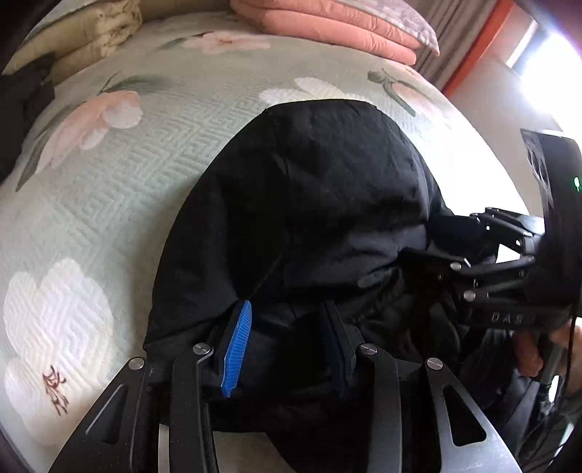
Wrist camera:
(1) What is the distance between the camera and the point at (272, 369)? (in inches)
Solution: It's about 4.0 inches away.
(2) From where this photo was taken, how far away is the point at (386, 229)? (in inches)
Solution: Approximately 5.0 inches.
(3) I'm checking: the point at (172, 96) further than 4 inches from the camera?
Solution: Yes
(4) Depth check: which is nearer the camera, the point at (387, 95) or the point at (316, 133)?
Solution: Going with the point at (316, 133).
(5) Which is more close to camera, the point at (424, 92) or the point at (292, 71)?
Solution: The closer one is the point at (292, 71).
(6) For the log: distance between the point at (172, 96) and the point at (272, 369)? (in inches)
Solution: My estimate is 11.6 inches.
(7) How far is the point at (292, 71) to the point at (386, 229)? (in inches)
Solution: About 12.3 inches apart.
